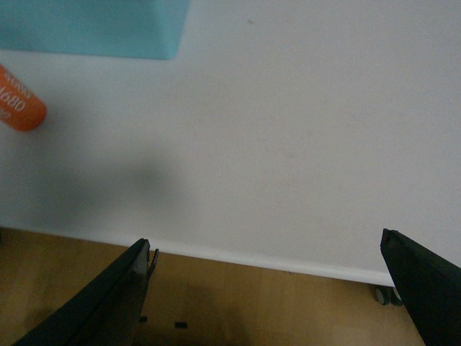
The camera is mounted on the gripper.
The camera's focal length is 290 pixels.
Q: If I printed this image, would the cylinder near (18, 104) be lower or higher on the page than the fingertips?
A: higher
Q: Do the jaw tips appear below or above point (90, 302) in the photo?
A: above
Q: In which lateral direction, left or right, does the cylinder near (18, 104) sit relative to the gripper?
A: left
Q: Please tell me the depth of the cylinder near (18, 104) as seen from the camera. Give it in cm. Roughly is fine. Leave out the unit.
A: 30
